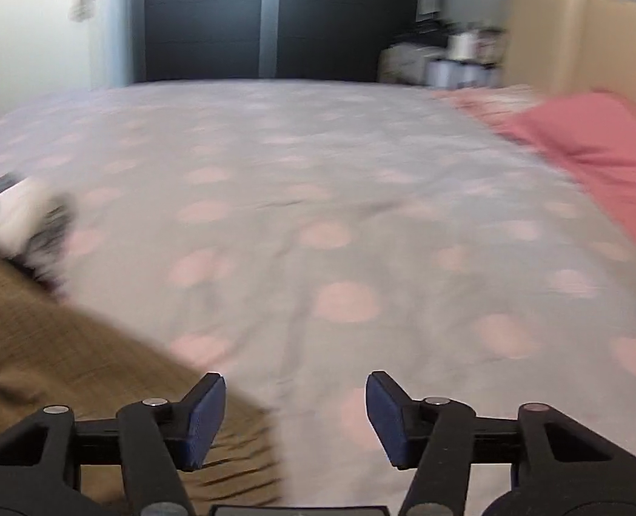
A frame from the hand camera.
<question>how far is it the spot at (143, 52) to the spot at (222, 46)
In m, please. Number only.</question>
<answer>0.435</answer>
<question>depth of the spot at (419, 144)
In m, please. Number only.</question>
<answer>0.998</answer>
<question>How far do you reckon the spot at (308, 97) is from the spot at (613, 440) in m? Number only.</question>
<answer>1.222</answer>
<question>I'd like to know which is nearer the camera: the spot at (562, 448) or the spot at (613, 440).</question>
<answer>spot at (562, 448)</answer>
